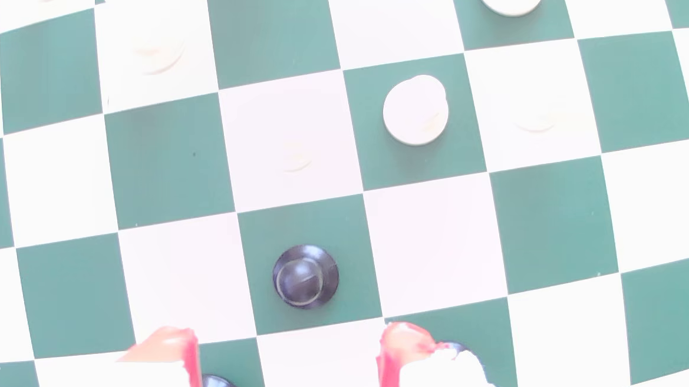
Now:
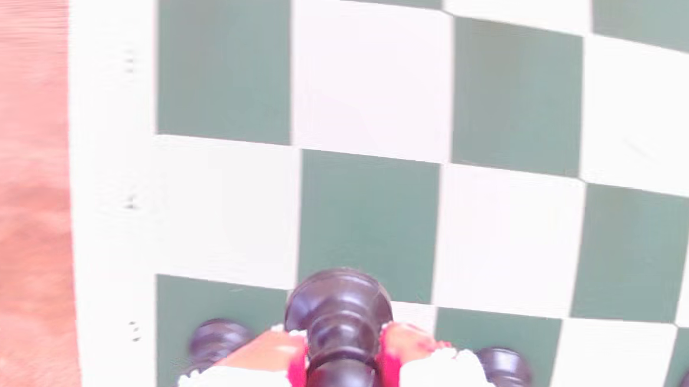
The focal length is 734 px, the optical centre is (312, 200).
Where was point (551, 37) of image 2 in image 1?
[190, 104]
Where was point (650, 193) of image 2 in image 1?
[324, 208]
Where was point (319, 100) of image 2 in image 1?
[28, 208]
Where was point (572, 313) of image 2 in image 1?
[280, 340]
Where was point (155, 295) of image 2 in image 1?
out of view
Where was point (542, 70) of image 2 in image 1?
[188, 133]
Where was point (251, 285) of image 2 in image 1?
[15, 366]
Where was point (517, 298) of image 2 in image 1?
[221, 336]
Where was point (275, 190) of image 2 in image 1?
[13, 285]
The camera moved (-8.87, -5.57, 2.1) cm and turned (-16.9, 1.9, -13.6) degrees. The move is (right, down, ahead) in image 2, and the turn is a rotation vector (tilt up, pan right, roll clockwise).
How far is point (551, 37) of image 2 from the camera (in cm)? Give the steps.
Same point in image 1: (190, 104)
Lens distortion: too large to triangulate
Depth by eye ≈ 17.3 cm
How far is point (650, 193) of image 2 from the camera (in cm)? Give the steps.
Same point in image 1: (324, 208)
Lens distortion: too large to triangulate
Depth by eye ≈ 17.8 cm
